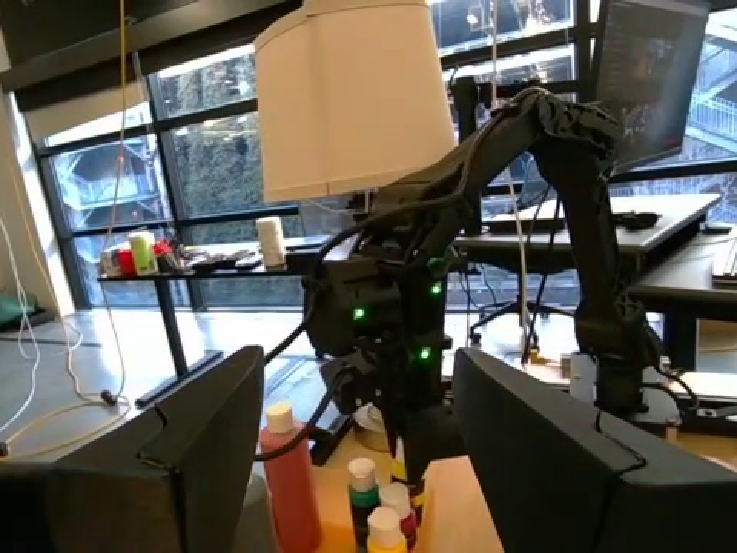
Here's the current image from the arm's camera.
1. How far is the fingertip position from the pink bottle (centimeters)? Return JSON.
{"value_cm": 42.7}
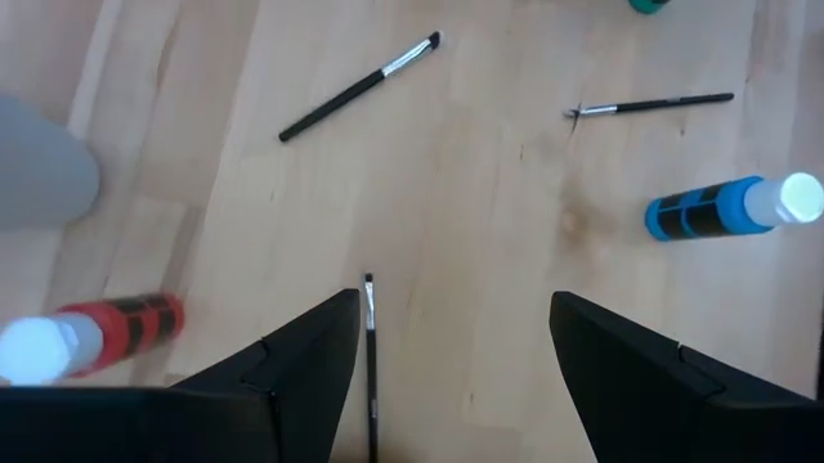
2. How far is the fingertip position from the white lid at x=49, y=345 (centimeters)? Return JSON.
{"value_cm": 16.5}
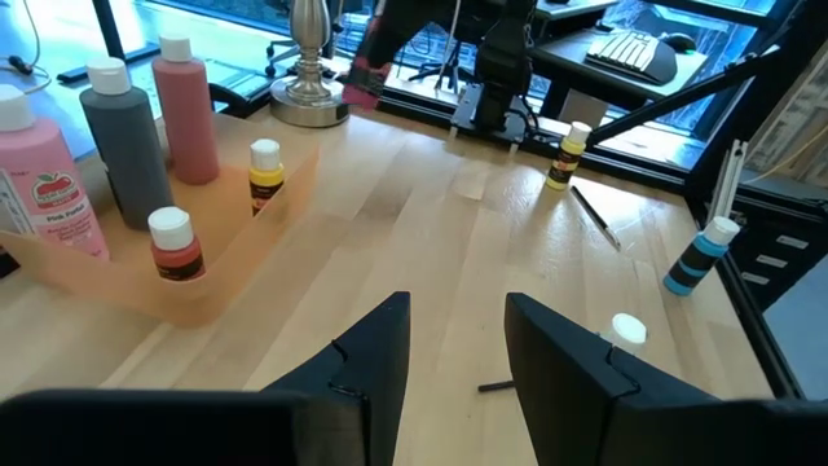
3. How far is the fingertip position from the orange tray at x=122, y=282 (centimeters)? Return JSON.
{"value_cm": 32.6}
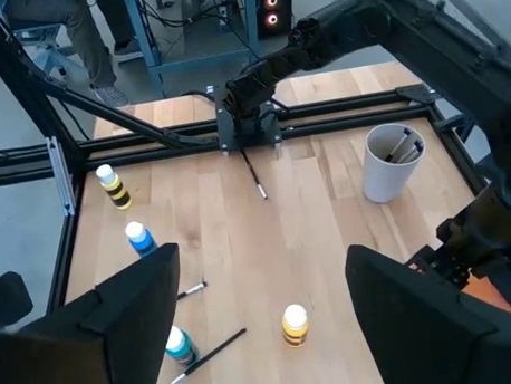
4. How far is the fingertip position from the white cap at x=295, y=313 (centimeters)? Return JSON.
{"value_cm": 36.2}
